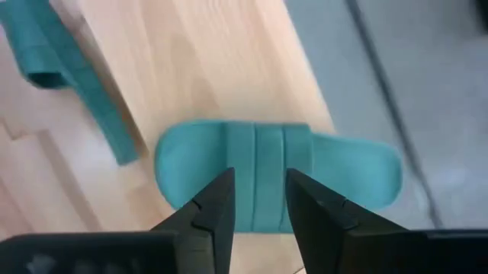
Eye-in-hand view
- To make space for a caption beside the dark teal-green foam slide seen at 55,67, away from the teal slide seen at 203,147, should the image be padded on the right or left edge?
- left
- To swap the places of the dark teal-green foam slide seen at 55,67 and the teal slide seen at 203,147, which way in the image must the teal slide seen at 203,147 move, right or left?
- left
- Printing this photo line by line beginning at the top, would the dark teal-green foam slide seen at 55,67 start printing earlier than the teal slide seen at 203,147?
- yes
